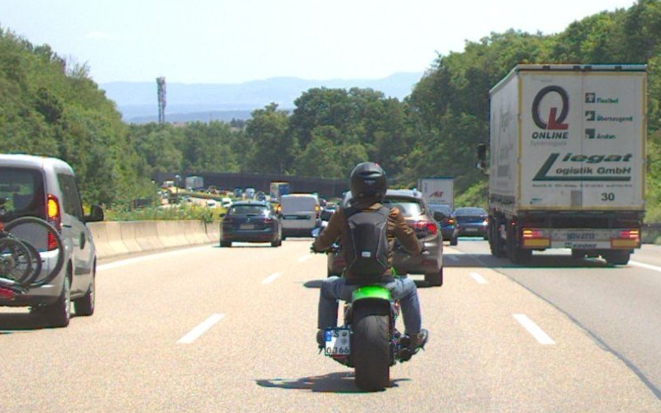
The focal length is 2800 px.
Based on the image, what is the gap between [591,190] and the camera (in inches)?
2148

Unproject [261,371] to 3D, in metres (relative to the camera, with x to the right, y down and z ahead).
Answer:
(-0.55, 1.31, 22.46)

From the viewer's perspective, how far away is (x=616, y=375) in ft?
72.6

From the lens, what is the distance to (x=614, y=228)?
179ft

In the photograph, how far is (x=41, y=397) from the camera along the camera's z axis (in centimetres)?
1963

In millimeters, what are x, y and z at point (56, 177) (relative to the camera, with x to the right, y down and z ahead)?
(-2783, -288, 28513)

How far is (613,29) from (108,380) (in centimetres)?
3400

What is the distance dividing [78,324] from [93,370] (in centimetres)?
636

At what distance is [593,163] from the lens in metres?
54.6

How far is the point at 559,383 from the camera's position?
21169mm

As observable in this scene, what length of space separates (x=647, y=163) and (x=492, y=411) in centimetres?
3640

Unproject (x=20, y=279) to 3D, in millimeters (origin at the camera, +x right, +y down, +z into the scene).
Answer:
(-3079, 719, 27888)

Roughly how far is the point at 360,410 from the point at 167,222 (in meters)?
55.5

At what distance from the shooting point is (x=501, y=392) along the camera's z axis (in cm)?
2023

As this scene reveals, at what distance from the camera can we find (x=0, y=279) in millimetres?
27735

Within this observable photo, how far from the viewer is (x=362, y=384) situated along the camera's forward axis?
2072cm
